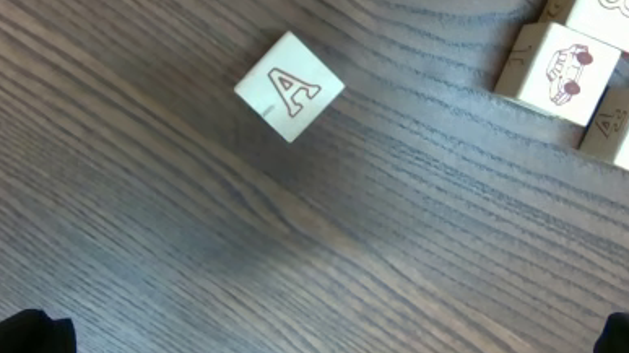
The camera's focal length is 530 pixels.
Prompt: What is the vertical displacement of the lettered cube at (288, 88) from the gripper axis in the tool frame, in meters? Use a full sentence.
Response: In tool coordinates, the vertical delta from the gripper's pointing axis to the lettered cube at (288, 88) is 0.010 m up.

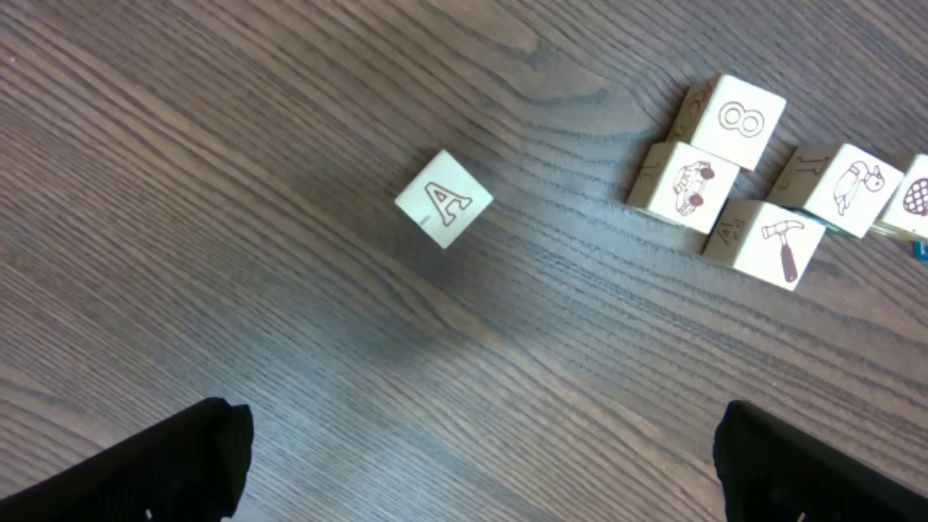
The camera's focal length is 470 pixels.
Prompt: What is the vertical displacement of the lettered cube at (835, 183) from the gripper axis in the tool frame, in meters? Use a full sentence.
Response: In tool coordinates, the vertical delta from the gripper's pointing axis to the lettered cube at (835, 183) is 0.016 m up.

